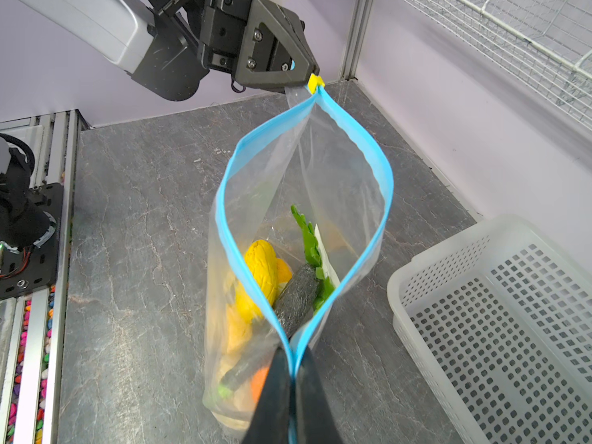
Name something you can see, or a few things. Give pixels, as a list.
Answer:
- lowest food [259, 388]

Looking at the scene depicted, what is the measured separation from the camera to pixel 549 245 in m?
0.39

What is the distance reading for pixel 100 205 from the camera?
0.49 meters

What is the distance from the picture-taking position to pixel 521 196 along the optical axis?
0.48 meters

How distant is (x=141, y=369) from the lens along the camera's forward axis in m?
0.36

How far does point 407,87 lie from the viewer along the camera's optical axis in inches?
25.13

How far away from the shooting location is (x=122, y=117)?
2.177ft

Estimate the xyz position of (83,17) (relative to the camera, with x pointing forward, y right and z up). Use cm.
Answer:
(23.6, -19.7, 17.8)

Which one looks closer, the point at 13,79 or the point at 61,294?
the point at 61,294

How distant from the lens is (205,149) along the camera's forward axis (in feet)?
1.90

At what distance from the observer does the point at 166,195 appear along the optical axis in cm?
50.8

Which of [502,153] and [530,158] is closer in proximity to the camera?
[530,158]

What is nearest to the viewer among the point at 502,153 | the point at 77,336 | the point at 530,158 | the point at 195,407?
the point at 195,407

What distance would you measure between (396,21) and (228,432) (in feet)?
2.62

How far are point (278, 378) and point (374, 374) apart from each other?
1.175 ft

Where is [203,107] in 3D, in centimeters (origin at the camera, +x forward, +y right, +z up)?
(69.6, -24.7, 28.7)

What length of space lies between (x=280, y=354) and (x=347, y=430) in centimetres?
33.5

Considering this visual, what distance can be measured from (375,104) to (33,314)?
2.619 ft
